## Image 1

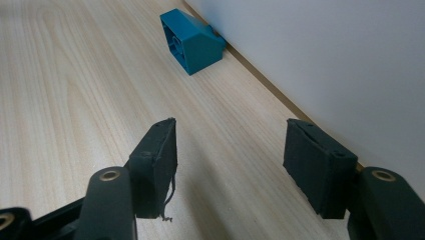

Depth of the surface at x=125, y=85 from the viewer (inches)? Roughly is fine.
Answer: 6
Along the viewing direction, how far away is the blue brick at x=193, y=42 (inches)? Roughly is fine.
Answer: 5
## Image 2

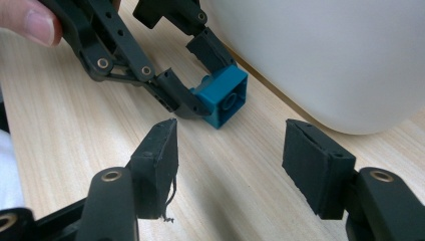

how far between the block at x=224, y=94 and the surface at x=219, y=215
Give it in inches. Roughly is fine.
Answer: 3
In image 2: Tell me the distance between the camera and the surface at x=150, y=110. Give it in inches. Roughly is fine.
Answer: 7
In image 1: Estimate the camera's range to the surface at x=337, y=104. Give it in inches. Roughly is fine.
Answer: 4
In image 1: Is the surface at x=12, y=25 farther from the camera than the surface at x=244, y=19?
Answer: yes
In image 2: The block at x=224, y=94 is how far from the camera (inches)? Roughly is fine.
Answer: 5
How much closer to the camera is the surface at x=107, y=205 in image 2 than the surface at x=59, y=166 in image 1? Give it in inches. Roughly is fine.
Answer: 3
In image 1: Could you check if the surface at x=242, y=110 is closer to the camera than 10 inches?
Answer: yes
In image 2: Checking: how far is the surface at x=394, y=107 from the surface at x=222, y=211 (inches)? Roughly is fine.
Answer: 4
